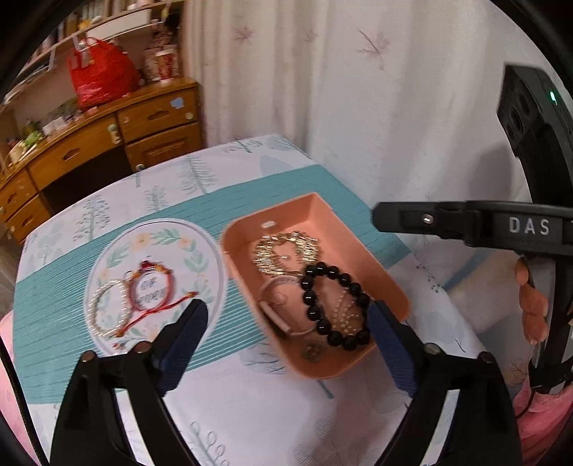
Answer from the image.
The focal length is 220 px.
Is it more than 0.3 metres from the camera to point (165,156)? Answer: yes
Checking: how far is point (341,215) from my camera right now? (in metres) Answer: Roughly 0.314 metres from the viewpoint.
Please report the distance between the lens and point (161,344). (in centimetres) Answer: Maybe 7.0 centimetres.
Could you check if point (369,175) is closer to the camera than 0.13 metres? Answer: no
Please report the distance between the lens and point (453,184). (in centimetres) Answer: Close to 21.8 centimetres.
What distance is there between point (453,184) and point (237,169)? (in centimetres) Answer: It's about 34.0 centimetres.
